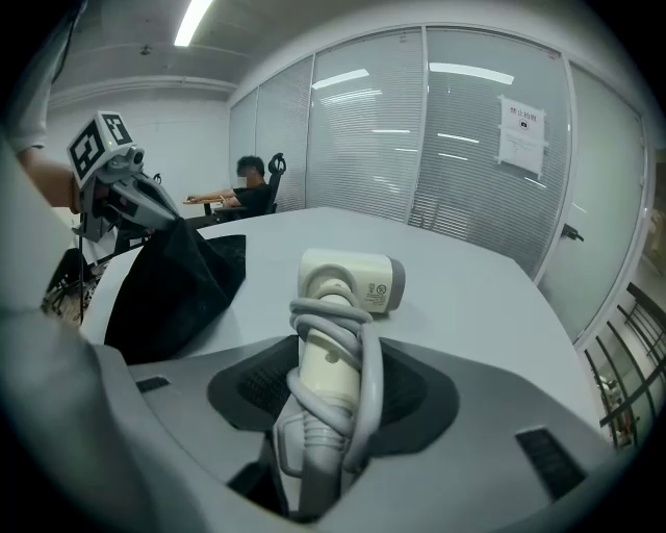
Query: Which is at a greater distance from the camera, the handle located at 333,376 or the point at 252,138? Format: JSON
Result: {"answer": "point at 252,138"}
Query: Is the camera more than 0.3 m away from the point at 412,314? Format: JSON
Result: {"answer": false}
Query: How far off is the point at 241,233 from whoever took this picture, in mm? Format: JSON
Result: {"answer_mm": 412}
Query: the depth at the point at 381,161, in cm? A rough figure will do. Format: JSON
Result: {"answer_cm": 102}
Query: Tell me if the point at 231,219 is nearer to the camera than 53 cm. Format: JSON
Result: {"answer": false}
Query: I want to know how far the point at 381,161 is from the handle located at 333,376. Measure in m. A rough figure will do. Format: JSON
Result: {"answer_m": 1.29}
